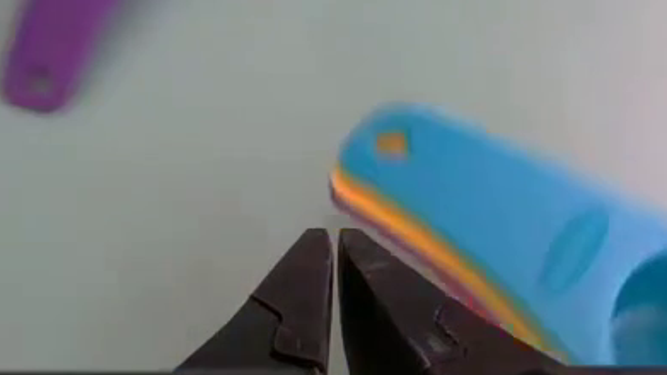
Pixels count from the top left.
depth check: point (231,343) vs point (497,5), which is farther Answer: point (497,5)
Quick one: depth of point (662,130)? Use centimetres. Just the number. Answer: 24.0
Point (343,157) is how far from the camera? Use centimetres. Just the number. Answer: 15.8
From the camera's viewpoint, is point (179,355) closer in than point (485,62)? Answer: Yes.
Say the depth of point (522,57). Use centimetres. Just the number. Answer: 24.7
